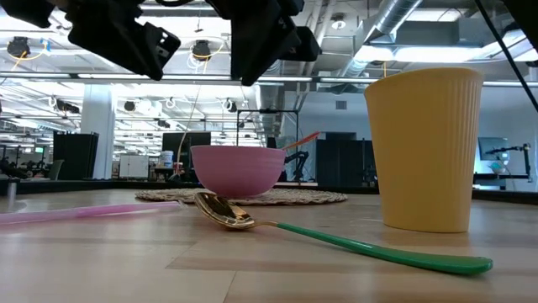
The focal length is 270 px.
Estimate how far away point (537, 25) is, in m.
0.35
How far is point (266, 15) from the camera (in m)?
0.24
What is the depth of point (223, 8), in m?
0.32
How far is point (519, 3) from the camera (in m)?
0.35
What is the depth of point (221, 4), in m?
0.32
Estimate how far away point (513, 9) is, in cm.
36.0
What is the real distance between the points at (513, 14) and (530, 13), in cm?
1.9
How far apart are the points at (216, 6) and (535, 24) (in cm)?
40.5
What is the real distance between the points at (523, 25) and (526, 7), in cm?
2.4
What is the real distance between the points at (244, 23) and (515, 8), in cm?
36.5
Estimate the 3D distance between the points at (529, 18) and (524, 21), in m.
0.006
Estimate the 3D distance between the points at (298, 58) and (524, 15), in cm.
29.9
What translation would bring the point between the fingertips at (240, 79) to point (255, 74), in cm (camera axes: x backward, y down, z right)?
-0.3, -0.6, 1.4
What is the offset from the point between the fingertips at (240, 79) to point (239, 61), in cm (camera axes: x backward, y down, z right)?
1.3, -1.4, 0.0
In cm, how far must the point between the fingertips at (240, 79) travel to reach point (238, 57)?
2.1
